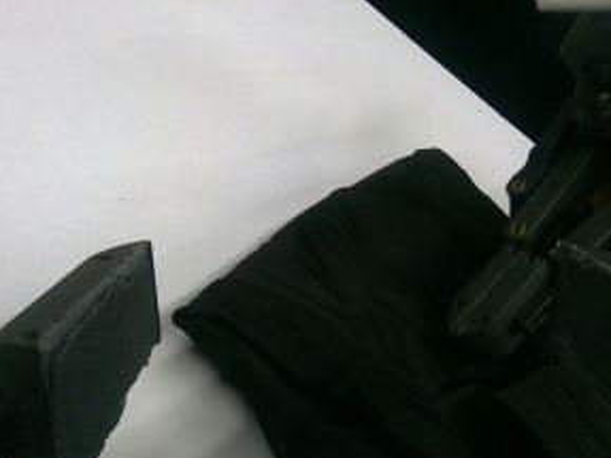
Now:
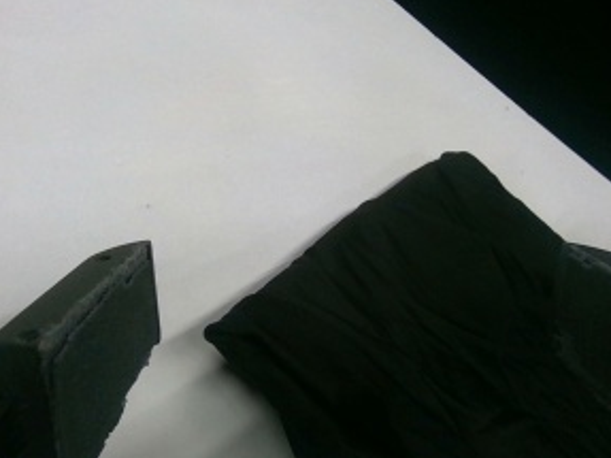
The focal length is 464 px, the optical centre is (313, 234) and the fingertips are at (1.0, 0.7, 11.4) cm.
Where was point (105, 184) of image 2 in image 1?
[81, 178]
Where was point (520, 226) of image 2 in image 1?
[480, 214]
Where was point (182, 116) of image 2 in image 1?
[158, 113]
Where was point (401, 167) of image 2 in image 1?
[374, 162]
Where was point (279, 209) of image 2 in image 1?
[250, 199]
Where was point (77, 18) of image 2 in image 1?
[62, 19]
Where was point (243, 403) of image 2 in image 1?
[215, 387]
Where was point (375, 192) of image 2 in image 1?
[346, 184]
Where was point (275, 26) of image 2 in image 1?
[253, 27]
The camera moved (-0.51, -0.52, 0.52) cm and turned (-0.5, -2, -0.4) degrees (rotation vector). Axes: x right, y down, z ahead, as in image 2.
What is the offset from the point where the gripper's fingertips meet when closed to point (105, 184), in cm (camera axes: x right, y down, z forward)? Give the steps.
In image 1: (81, 178)
Lens distortion: small, but the parallax is too slight for a reliable depth
Depth ≈ 16.2 cm
Right of the camera = (x - centre x) · depth / focal length = (105 - 313) · 16.2 / 464 = -7.3 cm
Down from the camera = (y - centre y) · depth / focal length = (184 - 234) · 16.2 / 464 = -1.7 cm
From the fingertips = (right, down, depth) - fingertips = (-7.3, -1.7, 16.2) - (1.0, 0.7, 11.4) = (-8.3, -2.4, 4.8) cm
Between the fingers? no
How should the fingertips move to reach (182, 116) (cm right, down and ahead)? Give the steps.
In image 1: (158, 113)
Lens distortion: small
Without the rotation = (158, 113) rotated by (0.5, 2, 0.4) degrees = (176, 109)
Parallax in y = 109 - 116 = -7 px, too small to triangulate
Depth ≈ 20.5 cm
Right of the camera = (x - centre x) · depth / focal length = (182 - 313) · 20.5 / 464 = -5.8 cm
Down from the camera = (y - centre y) · depth / focal length = (116 - 234) · 20.5 / 464 = -5.2 cm
From the fingertips = (right, down, depth) - fingertips = (-5.8, -5.2, 20.5) - (1.0, 0.7, 11.4) = (-6.8, -5.9, 9.1) cm
Between the fingers? no
